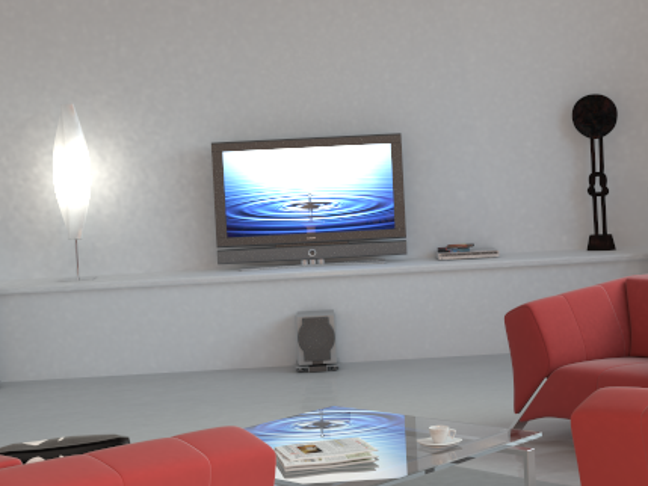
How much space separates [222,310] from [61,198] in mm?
1403

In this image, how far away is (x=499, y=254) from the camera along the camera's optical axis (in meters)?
9.47

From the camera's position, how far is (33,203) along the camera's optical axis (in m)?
9.80

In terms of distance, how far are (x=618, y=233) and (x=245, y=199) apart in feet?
9.05

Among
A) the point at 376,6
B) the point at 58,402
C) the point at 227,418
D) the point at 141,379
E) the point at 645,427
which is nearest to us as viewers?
the point at 645,427

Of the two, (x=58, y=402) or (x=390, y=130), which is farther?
(x=390, y=130)

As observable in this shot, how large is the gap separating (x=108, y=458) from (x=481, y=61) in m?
6.81

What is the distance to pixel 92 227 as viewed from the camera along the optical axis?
9.82m

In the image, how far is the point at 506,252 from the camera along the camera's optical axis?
9.85 metres

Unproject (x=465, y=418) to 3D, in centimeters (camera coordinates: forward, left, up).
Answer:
(714, -76, -93)

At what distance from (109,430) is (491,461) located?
228 cm

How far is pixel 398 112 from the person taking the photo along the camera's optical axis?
32.1 ft

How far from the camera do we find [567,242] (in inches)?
388

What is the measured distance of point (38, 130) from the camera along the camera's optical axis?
9.77m

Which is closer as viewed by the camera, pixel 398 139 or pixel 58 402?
pixel 58 402

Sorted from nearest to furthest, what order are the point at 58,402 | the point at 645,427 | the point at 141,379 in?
the point at 645,427
the point at 58,402
the point at 141,379

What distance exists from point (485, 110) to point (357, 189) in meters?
1.14

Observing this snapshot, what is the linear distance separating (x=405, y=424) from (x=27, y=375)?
4.35 meters

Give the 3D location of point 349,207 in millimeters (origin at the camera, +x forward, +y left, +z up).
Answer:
(9581, -185, 255)

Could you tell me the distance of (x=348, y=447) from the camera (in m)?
5.12

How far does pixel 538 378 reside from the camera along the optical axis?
6356 mm

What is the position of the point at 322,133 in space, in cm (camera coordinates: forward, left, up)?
(978, 1, 80)
